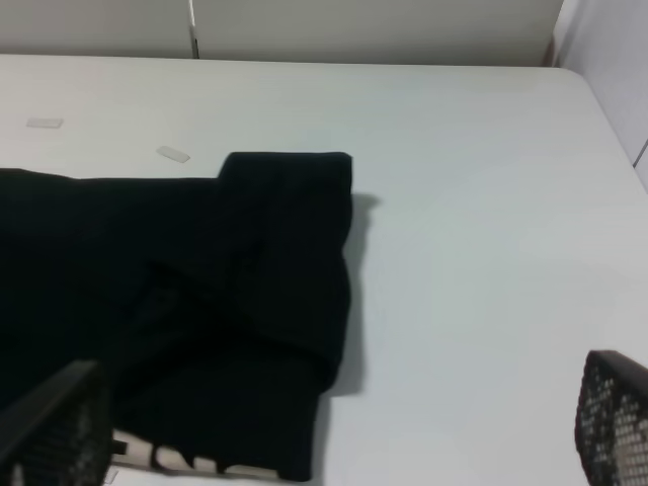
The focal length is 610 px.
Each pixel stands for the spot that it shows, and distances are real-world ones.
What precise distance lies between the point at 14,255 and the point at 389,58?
0.458 m

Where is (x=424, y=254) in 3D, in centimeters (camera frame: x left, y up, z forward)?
(-8.0, -0.9, 50.0)

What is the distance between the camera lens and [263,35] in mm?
696

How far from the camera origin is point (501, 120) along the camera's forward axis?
63.0 cm

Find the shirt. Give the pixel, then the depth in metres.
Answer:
(204, 294), 0.452 metres

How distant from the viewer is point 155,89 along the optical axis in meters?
0.641

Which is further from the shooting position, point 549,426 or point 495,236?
point 495,236

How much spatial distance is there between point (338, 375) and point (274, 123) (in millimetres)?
290

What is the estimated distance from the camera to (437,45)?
0.716 m

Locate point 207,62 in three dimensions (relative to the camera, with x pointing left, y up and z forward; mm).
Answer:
(131, 200, 683)

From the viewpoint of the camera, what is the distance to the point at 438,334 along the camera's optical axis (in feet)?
1.473

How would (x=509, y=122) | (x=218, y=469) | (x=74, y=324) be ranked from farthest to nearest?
1. (x=509, y=122)
2. (x=74, y=324)
3. (x=218, y=469)

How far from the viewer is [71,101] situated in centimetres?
62.0

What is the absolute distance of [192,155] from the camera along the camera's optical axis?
571 millimetres

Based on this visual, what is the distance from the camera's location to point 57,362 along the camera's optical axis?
0.410 meters

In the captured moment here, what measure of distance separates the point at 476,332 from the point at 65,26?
21.40 inches

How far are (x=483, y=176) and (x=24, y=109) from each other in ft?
1.461
